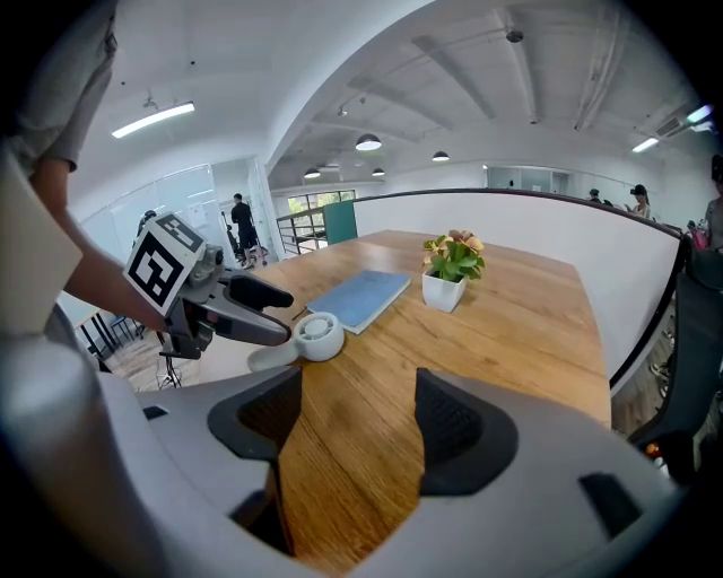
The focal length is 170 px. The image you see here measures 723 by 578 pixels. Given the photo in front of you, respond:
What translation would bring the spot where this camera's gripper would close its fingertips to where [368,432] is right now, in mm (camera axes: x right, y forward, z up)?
(13, 34, -97)

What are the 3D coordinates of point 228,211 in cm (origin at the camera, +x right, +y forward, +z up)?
(-346.8, 352.1, 191.3)

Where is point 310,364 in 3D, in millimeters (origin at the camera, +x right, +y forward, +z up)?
(-77, 228, -114)

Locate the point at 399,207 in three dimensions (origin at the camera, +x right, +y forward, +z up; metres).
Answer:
(0.218, 0.956, 0.471)

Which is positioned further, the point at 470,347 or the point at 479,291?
the point at 479,291

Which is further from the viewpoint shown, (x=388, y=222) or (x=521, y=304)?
(x=388, y=222)

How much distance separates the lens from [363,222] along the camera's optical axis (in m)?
1.267

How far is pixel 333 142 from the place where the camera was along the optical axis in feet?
13.883

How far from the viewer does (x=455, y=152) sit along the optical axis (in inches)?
162.33

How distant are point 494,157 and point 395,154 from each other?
10.488ft

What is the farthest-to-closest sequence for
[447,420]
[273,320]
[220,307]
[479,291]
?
[479,291], [273,320], [220,307], [447,420]

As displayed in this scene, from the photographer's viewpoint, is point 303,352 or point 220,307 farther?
point 303,352

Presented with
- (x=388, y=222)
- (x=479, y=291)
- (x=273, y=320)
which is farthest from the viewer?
(x=388, y=222)

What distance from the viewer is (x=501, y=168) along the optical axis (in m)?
3.644

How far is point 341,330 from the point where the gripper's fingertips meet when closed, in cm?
14.0

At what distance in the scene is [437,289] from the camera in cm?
28.0

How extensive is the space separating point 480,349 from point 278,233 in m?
3.865

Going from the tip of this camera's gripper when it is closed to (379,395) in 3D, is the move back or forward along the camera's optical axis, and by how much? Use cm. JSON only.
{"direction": "forward", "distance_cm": 7.1}

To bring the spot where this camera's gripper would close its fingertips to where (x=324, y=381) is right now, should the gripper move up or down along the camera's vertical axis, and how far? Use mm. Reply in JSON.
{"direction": "down", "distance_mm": 72}

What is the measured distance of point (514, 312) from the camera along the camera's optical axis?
0.857 feet

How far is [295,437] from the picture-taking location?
13.8cm

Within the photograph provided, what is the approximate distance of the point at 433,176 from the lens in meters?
4.832

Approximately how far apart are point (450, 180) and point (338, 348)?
20.458 ft

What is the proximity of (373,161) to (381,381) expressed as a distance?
22.181 ft

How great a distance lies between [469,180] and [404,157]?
7.664ft

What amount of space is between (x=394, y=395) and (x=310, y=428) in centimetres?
10.2

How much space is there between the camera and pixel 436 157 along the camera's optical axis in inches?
163.96
